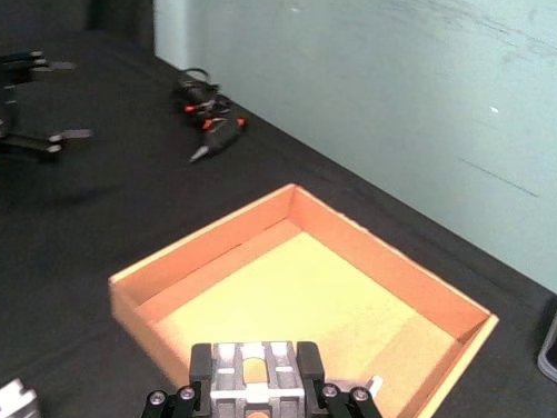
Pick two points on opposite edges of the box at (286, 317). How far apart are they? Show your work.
True size ≈ 20.2 cm
Edge pixels: (174, 243), (431, 413)
Size in pixels = √((431 - 174)² + (413 - 243)²) = 308 px
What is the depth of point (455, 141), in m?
0.691
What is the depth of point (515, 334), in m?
0.361
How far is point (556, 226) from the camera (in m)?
0.624
